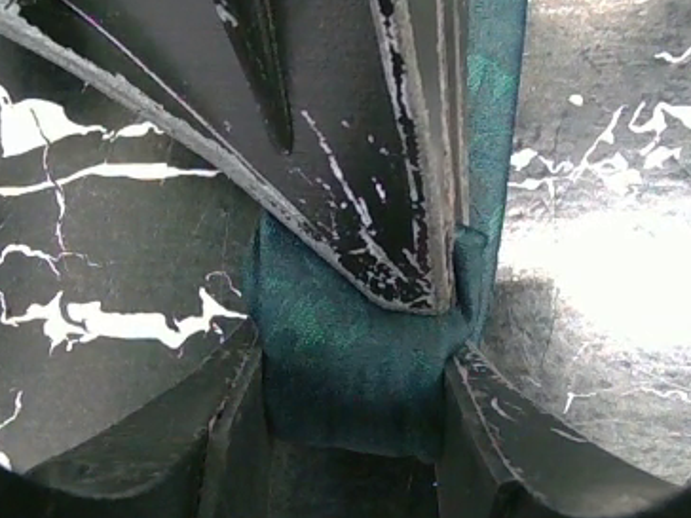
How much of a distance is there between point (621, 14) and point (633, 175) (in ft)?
0.114

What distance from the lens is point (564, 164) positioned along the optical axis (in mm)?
153

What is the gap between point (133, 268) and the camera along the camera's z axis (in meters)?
0.169

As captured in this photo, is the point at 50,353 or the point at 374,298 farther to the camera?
the point at 50,353

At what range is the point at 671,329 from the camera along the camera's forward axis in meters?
0.146

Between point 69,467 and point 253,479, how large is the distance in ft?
0.124

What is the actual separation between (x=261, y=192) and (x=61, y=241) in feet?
0.260

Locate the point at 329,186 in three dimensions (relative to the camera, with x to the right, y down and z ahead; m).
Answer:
(-0.002, -0.011, 0.110)

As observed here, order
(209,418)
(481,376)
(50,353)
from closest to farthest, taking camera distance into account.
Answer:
1. (209,418)
2. (481,376)
3. (50,353)

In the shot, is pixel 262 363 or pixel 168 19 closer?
pixel 168 19

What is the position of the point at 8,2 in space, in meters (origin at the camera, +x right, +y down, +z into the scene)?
(-0.044, -0.034, 0.098)

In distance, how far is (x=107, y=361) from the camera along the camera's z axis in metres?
0.168

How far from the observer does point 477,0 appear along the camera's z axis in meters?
0.134

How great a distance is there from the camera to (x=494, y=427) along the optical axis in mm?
95

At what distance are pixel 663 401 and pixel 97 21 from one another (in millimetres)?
122

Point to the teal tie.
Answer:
(348,355)

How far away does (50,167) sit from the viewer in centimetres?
17.6

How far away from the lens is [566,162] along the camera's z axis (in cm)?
15.2
